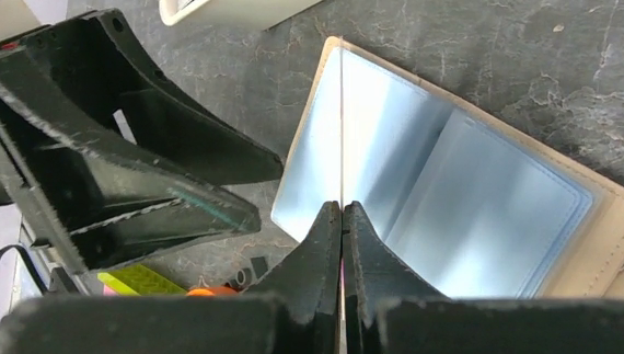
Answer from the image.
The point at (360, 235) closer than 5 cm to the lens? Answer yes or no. No.
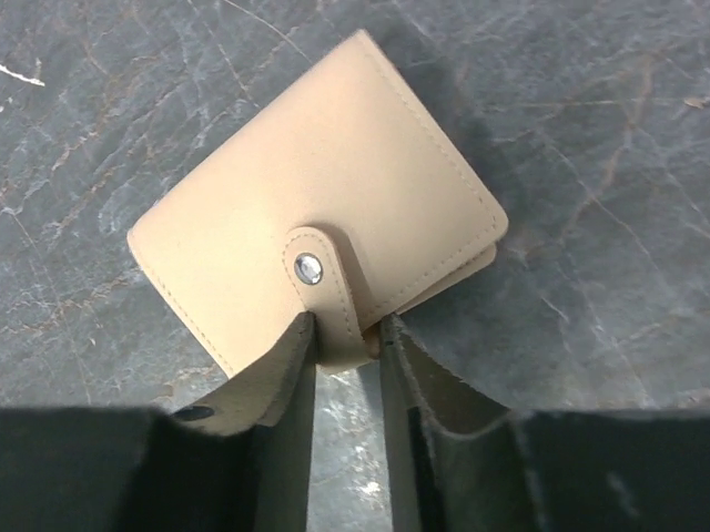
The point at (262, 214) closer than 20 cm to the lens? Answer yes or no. Yes.
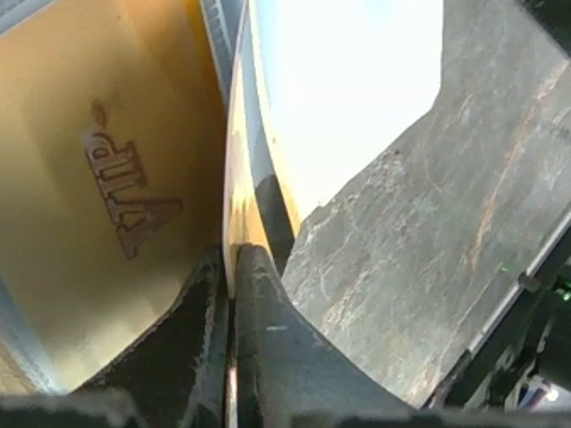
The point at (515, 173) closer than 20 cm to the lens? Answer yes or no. No.
